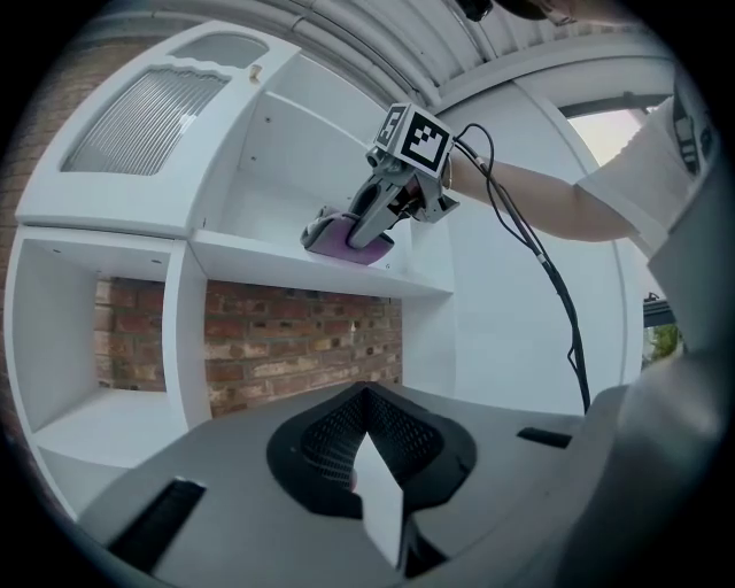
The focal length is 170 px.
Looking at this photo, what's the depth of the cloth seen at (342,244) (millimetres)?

Approximately 238 mm.

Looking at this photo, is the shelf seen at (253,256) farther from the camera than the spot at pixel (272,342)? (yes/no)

No

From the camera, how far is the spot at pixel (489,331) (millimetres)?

522 mm or so.

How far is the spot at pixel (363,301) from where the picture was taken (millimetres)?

It's about 738 mm away.

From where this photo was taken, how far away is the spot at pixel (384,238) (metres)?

Approximately 0.254 m.

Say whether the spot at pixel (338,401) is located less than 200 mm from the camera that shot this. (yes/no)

Yes

